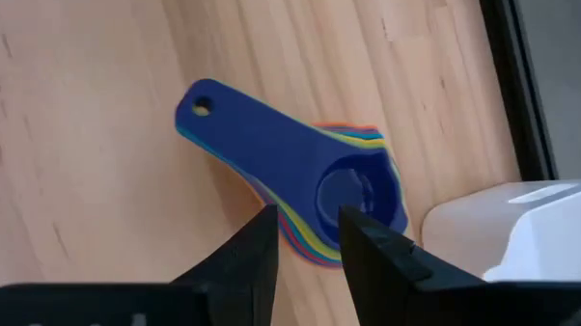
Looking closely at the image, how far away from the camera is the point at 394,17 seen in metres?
0.261

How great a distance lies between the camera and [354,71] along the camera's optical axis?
0.812 ft

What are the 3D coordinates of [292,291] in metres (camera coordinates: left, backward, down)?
(-0.002, -0.227, 0.094)

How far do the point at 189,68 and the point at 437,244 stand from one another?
22.8 cm

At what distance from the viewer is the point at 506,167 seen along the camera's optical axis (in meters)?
0.299

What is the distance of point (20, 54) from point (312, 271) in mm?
232

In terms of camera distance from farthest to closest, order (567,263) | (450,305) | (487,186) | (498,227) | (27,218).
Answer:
(487,186) → (567,263) → (498,227) → (27,218) → (450,305)

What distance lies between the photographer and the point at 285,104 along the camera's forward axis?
0.747 ft

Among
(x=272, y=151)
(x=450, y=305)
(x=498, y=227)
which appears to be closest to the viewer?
(x=450, y=305)

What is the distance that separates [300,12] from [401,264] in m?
0.215

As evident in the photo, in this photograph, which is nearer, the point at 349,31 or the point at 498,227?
the point at 498,227

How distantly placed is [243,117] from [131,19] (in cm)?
11.4

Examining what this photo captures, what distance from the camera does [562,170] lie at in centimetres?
34.6

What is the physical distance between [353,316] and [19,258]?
22.6cm

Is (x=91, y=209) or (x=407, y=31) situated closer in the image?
(x=91, y=209)

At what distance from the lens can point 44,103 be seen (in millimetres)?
179

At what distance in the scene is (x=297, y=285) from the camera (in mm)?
228

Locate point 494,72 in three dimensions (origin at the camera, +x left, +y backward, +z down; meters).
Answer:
(-0.192, -0.297, -0.085)

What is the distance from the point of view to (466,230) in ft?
0.735

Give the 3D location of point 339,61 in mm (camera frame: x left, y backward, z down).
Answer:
(-38, -243, -79)

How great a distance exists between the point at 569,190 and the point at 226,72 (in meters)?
0.253

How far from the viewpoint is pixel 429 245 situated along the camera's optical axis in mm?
257
